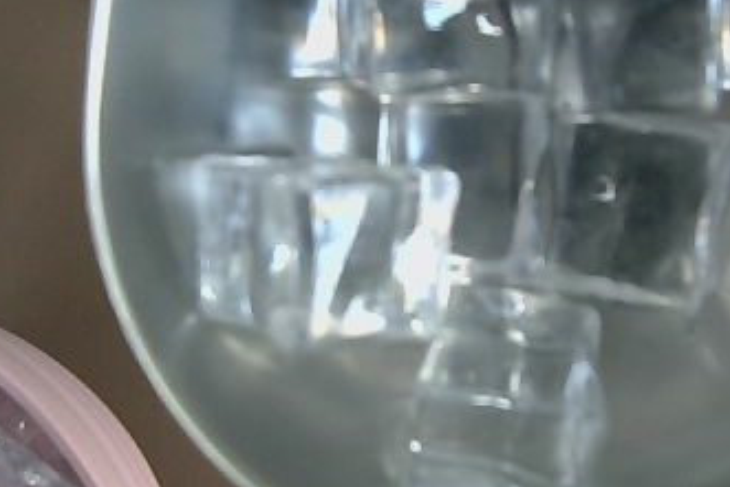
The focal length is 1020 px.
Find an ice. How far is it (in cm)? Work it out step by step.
Position in the image: (503, 426)
Opposite edges: (413, 394), (604, 416)
Span in pixels = √((604 - 413)² + (416 - 394)²) = 192 px
Physical span ≈ 1.8 cm
Depth = focal length × physical span / span in pixels = 1020 × 1.8 / 192 = 9.6 cm
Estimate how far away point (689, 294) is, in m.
0.111
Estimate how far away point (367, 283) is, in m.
0.106
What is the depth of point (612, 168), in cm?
10.6
